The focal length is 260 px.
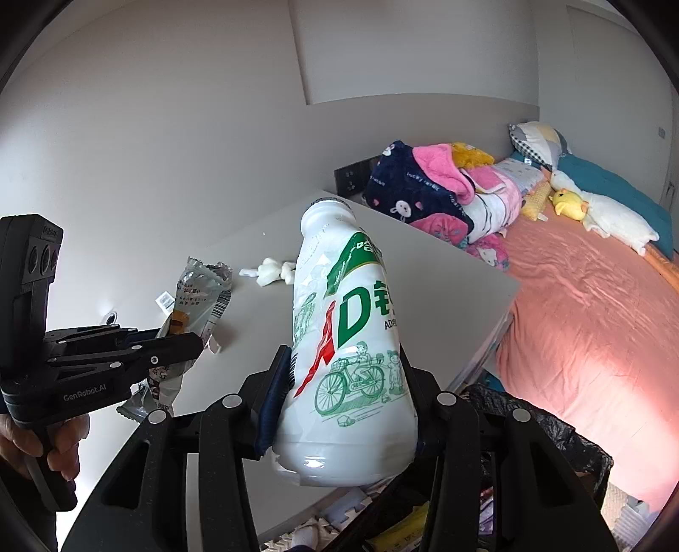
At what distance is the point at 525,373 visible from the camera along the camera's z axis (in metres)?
0.663

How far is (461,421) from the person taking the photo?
0.212ft

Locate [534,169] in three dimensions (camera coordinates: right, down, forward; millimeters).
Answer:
(1141, -681, 1097)

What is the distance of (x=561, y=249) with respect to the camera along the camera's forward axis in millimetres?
751

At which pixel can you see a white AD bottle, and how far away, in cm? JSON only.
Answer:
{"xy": [348, 357], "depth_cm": 7.7}

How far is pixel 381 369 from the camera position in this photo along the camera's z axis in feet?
0.237

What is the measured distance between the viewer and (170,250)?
0.451 m

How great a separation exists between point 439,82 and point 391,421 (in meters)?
1.029

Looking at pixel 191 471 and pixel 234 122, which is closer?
pixel 191 471

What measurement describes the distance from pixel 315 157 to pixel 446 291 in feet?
1.436

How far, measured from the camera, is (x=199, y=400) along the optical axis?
0.257m

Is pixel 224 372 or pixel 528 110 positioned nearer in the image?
pixel 224 372

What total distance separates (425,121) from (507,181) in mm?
373

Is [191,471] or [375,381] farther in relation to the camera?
[191,471]

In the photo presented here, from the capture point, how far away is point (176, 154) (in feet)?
1.199

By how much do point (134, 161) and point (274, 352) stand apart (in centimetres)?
41.6

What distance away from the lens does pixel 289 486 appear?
185 mm

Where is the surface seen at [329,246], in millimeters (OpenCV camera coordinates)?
(-5, -18, 120)

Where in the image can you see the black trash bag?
(548, 429)
